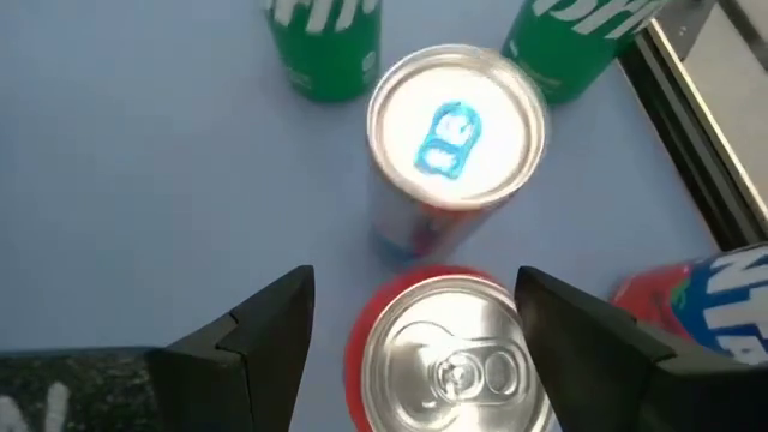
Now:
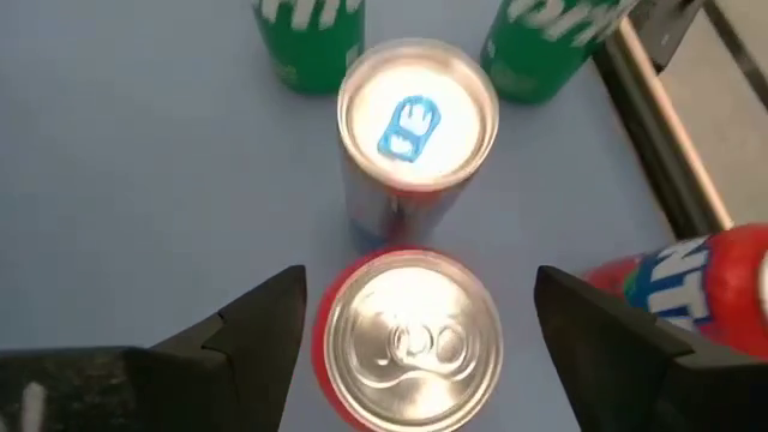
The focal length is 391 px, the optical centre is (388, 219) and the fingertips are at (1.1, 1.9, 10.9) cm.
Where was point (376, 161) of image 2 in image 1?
[411, 177]
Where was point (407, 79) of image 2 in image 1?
[443, 87]
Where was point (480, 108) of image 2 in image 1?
[526, 119]
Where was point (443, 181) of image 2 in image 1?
[487, 198]
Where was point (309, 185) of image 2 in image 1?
[323, 195]
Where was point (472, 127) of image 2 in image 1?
[517, 139]
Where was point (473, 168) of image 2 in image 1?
[520, 183]
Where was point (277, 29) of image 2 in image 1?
[290, 33]
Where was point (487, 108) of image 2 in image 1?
[534, 119]
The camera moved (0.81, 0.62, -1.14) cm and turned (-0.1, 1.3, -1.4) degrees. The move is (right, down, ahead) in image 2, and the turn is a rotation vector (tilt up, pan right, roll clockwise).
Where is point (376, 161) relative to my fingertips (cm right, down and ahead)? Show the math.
Same point in image 1: (411, 177)
Lens distortion: small
Corrected for the turn = (411, 177) rotated by (0.1, -1.3, 1.4) degrees = (403, 177)
Disparity in x = 403 - 376 = 27 px
Pixels from centre = 403 - 388 = 15 px
Depth = (focal length * move right - pixels from centre * move ahead) / disparity = (391 * 0.81 - 15 * (-1.14)) / 27 = (316.71 - (-17.1)) / 27 = 333.81 / 27 = 12.4 cm
Right of the camera = (x - centre x) * depth / focal length = (376 - 388) * 12.4 / 391 = -0.4 cm
Down from the camera = (y - centre y) * depth / focal length = (161 - 219) * 12.4 / 391 = -1.8 cm
Offset = (right, down, depth) - fingertips = (-0.4, -1.8, 12.4) - (1.1, 1.9, 10.9) = (-1.5, -3.7, 1.5) cm
Would the fingertips close on that exact spot? no
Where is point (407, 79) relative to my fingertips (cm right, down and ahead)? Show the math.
Same point in image 1: (443, 87)
Lens distortion: small
Corrected for the turn = (443, 87) rotated by (0.1, -1.3, 1.4) degrees = (437, 88)
Disparity in x = 437 - 407 = 30 px
Pixels from centre = 437 - 388 = 49 px
Depth = (focal length * move right - pixels from centre * move ahead) / disparity = (391 * 0.81 - 49 * (-1.14)) / 30 = (316.71 - (-55.86)) / 30 = 372.57 / 30 = 12.4 cm
Right of the camera = (x - centre x) * depth / focal length = (407 - 388) * 12.4 / 391 = 0.6 cm
Down from the camera = (y - centre y) * depth / focal length = (79 - 219) * 12.4 / 391 = -4.4 cm
Offset = (right, down, depth) - fingertips = (0.6, -4.4, 12.4) - (1.1, 1.9, 10.9) = (-0.5, -6.3, 1.5) cm
Would the fingertips close on that exact spot? no
